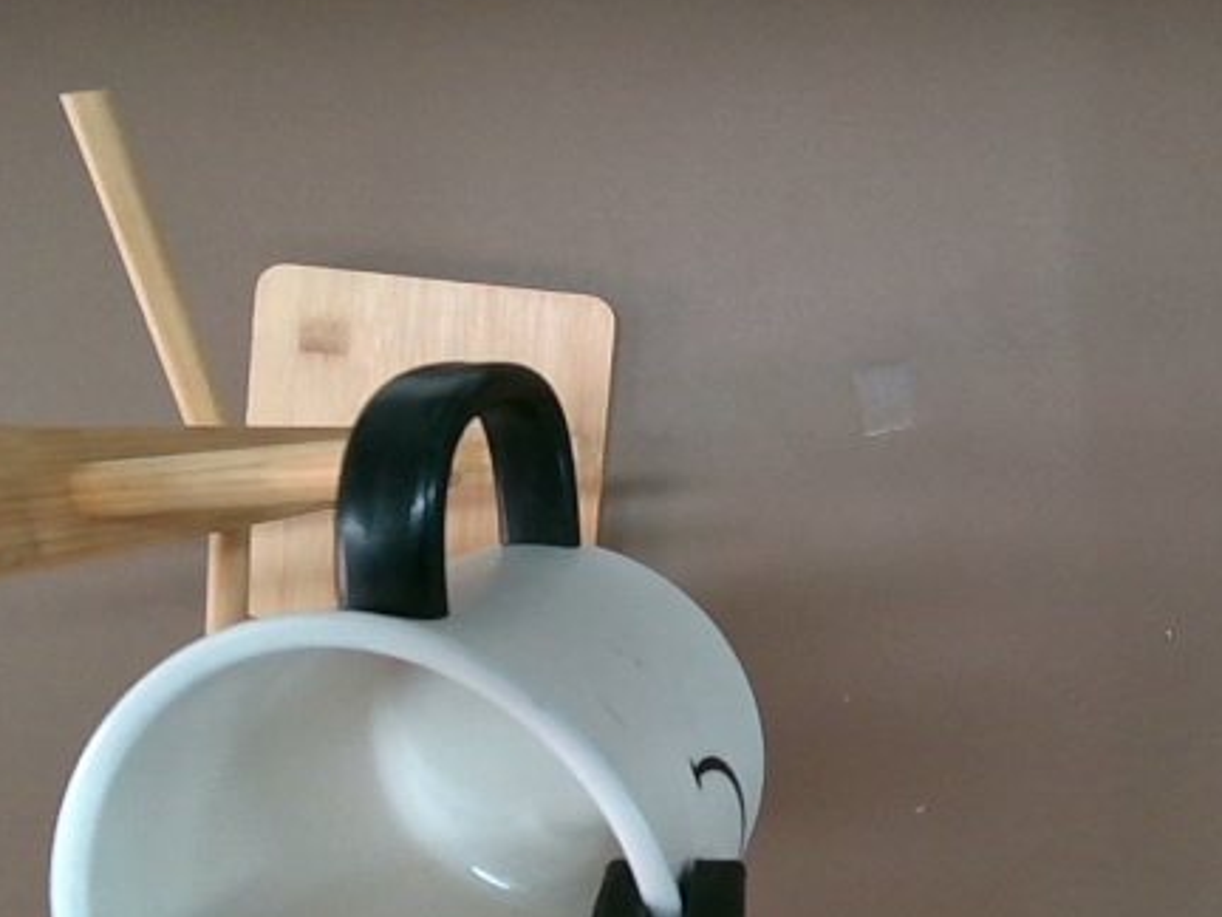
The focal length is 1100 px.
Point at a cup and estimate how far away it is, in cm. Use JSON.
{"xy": [360, 808], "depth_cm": 21.0}
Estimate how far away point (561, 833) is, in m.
0.233
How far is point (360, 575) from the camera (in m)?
0.148
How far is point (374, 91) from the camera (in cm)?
48.7
